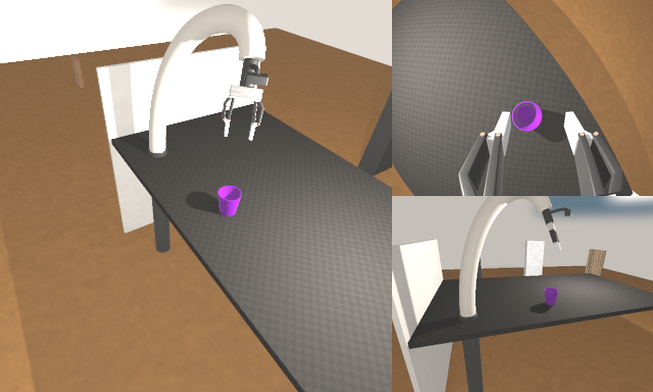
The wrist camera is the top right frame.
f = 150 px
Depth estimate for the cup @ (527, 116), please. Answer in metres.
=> roughly 0.502 m
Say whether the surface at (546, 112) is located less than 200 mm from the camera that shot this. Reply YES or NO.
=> NO
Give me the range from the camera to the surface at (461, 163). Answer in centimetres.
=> roughly 49.1 cm
